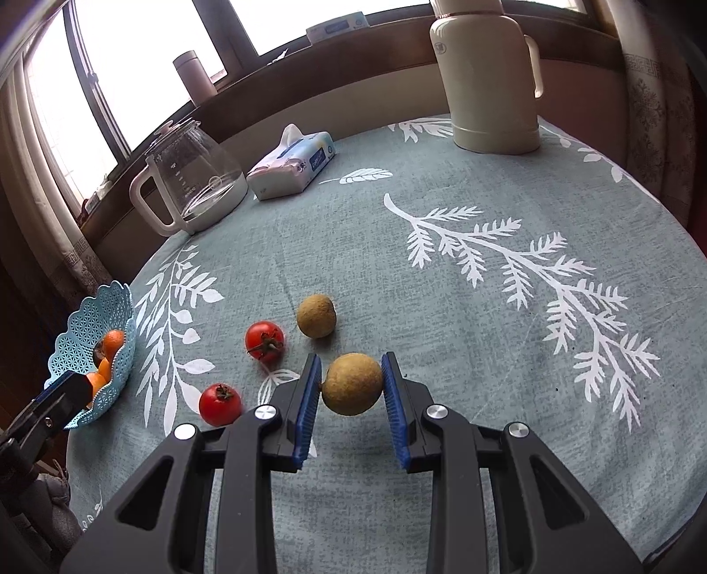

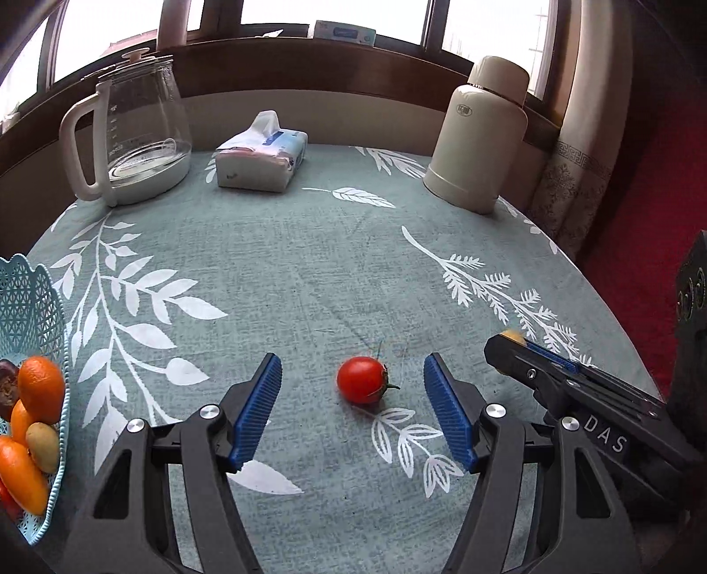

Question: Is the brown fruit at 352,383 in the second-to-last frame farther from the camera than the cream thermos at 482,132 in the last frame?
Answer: No

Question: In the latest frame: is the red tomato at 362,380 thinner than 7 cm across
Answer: Yes

